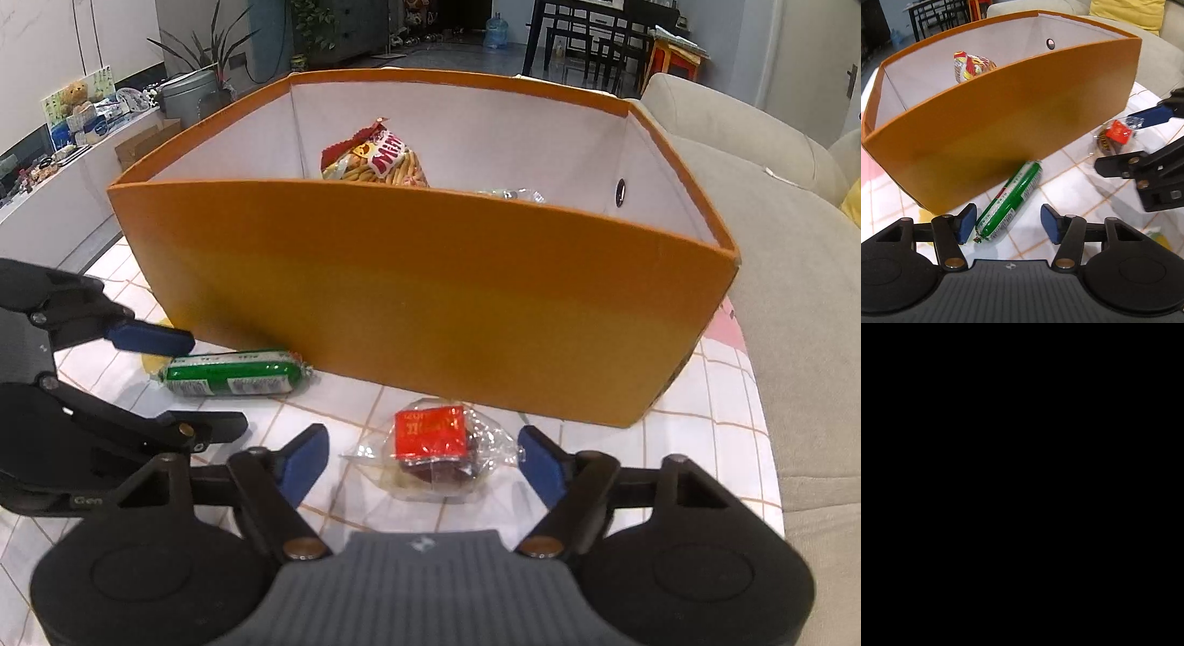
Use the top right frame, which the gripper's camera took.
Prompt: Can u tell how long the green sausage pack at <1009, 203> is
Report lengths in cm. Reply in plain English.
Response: My estimate is 9.2 cm.

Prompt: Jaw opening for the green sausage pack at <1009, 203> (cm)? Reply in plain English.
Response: 2.1 cm or so.

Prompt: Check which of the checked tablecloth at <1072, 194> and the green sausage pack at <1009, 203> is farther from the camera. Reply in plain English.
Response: The checked tablecloth is deeper.

